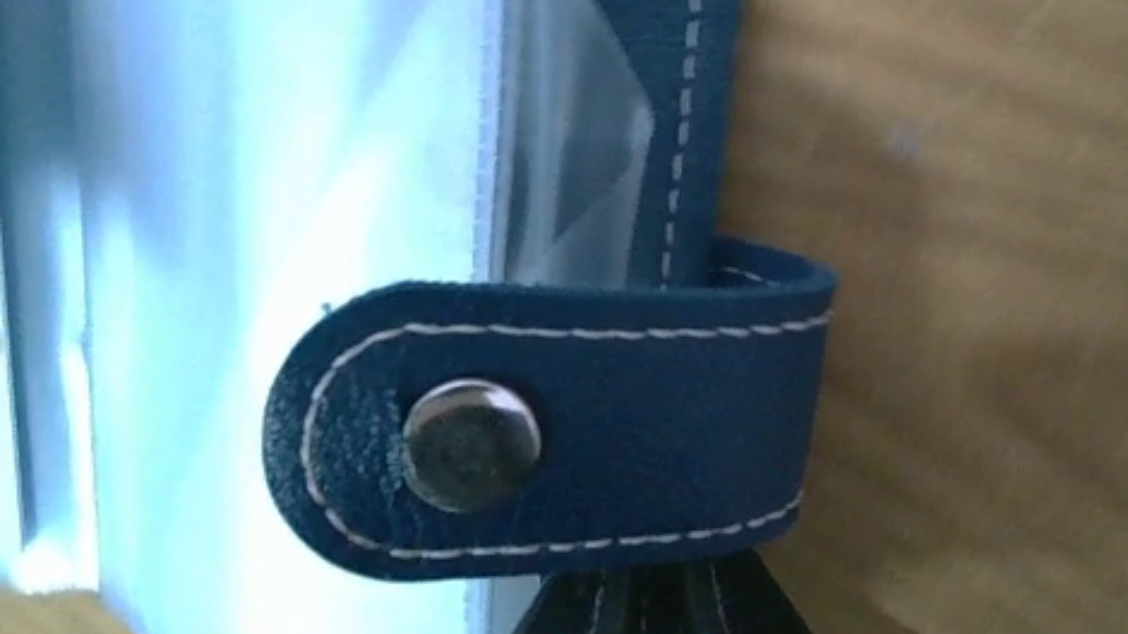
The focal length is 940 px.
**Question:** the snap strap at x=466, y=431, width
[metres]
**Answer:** 0.021 m

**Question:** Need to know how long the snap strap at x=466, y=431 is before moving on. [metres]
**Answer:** 0.041 m

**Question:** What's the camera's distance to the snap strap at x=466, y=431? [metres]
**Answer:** 0.063 m

